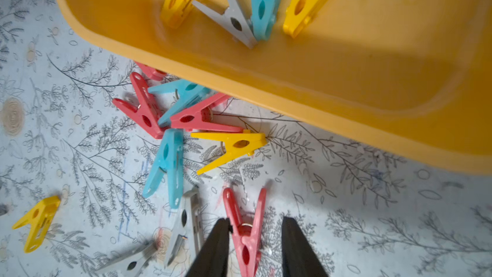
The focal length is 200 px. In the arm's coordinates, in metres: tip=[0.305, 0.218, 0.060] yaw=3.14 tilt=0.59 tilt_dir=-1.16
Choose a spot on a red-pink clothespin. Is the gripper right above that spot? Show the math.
Red-pink clothespin: pixel (247, 232)
Going straight down, the gripper lands at: (273, 196)
Offset right in the image ≈ -0.019 m
Offset up in the image ≈ -0.024 m
Image right, in the arm's axes = (cos(yaw), sin(yaw)) = (cos(3.14), sin(3.14)) = (-1.000, 0.002)
Image up, in the arm's axes = (-sin(yaw), cos(yaw)) = (-0.002, -1.000)
Move = offset right × image right + offset up × image up = -0.019 × (-1.000, 0.002) + (-0.024) × (-0.002, -1.000) = (0.019, 0.024) m
Goal = tip + move = (0.305, 0.218) + (0.019, 0.024) = (0.324, 0.242) m
Length of the move = √(0.019² + 0.024²) = 0.031 m
Lined up (within 0.02 m)? 0.031 ≥ 0.02, so no
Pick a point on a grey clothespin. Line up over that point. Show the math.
Grey clothespin: pixel (233, 21)
Going straight down, the gripper lands at: (273, 196)
Offset right in the image ≈ -0.025 m
Offset up in the image ≈ 0.115 m
Image right, in the arm's axes = (cos(yaw), sin(yaw)) = (cos(3.14), sin(3.14)) = (-1.000, 0.002)
Image up, in the arm's axes = (-sin(yaw), cos(yaw)) = (-0.002, -1.000)
Move = offset right × image right + offset up × image up = -0.025 × (-1.000, 0.002) + 0.115 × (-0.002, -1.000) = (0.025, -0.115) m
Goal = tip + move = (0.305, 0.218) + (0.025, -0.115) = (0.330, 0.103) m
Length of the move = √(0.025² + (-0.115)²) = 0.118 m
Lined up before moving (within 0.02 m)? 0.118 ≥ 0.02, so no
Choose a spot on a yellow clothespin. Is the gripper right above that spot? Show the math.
Yellow clothespin: pixel (39, 216)
Going straight down, the gripper lands at: (273, 196)
Offset right in the image ≈ -0.221 m
Offset up in the image ≈ -0.032 m
Image right, in the arm's axes = (cos(yaw), sin(yaw)) = (cos(3.14), sin(3.14)) = (-1.000, 0.002)
Image up, in the arm's axes = (-sin(yaw), cos(yaw)) = (-0.002, -1.000)
Move = offset right × image right + offset up × image up = -0.221 × (-1.000, 0.002) + (-0.032) × (-0.002, -1.000) = (0.221, 0.032) m
Goal = tip + move = (0.305, 0.218) + (0.221, 0.032) = (0.526, 0.250) m
Length of the move = √(0.221² + 0.032²) = 0.223 m
Lined up (within 0.02 m)? 0.223 ≥ 0.02, so no
